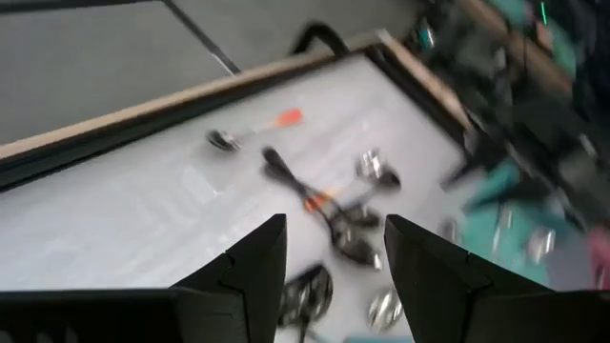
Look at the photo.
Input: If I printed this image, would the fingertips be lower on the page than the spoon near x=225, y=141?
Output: yes
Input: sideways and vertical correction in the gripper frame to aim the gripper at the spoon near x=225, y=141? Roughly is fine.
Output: 11 centimeters left / 3 centimeters down
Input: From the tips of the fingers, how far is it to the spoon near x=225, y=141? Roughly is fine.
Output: 29 centimeters
